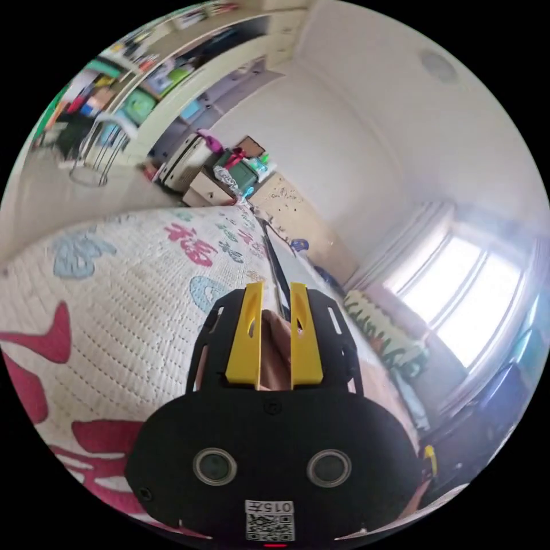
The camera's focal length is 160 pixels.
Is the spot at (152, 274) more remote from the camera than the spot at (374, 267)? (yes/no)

no

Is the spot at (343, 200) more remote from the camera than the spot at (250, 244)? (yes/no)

yes

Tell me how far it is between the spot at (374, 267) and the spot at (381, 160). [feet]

The spot at (374, 267) and the spot at (381, 160) sit about 6.2 feet from each other.

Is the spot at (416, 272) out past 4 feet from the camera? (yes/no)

yes

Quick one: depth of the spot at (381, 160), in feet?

The camera is separated from the spot at (381, 160) by 6.3 feet.

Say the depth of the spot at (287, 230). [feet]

The spot at (287, 230) sits 7.4 feet from the camera.

